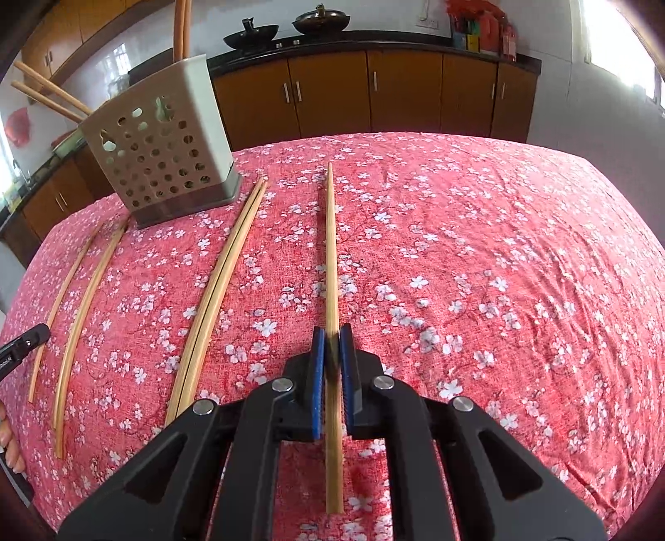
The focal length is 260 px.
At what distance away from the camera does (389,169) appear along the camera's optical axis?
0.793ft

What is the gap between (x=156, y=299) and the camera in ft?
0.526

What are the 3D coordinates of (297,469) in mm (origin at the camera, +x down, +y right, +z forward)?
(90, -16, 90)

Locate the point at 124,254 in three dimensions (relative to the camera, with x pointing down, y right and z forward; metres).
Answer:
(-0.017, -0.219, 0.205)

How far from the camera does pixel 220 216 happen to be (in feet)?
0.712

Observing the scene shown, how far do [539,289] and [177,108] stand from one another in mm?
302

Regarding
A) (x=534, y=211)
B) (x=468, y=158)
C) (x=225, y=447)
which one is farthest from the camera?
(x=468, y=158)

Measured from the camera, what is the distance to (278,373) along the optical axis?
0.403ft

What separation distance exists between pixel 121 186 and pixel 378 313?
0.269 m

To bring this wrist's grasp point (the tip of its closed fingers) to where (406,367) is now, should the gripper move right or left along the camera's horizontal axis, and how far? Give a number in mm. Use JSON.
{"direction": "right", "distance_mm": 36}

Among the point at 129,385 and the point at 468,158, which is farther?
the point at 468,158

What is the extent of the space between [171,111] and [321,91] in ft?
3.883

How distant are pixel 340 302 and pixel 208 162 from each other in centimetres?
16.7

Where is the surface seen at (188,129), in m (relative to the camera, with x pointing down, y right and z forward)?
(-0.116, -0.118, 0.164)

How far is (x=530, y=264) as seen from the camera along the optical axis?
0.149 metres

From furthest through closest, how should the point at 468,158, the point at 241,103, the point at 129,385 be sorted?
the point at 241,103, the point at 468,158, the point at 129,385

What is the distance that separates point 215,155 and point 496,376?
0.260m

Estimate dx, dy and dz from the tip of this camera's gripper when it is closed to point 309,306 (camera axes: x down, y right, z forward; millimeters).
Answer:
(-16, -14, 18)

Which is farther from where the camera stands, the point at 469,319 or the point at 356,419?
the point at 469,319

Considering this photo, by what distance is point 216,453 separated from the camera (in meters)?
0.056

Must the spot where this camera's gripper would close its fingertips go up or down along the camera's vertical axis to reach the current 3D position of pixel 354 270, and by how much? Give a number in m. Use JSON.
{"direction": "up", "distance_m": 0.036}

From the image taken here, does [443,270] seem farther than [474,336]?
Yes

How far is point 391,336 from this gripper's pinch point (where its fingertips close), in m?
0.031

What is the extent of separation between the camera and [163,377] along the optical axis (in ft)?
0.400

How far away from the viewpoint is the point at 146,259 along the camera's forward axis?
193 mm

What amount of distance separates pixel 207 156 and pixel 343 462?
237mm

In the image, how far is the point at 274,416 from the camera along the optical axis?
0.065 metres
